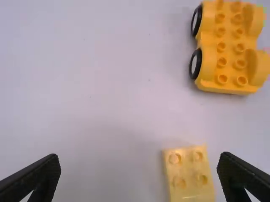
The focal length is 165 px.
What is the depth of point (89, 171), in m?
0.140
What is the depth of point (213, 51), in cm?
13.3
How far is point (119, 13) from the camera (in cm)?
18.0
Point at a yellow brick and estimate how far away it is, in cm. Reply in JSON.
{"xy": [189, 172], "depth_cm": 11.9}
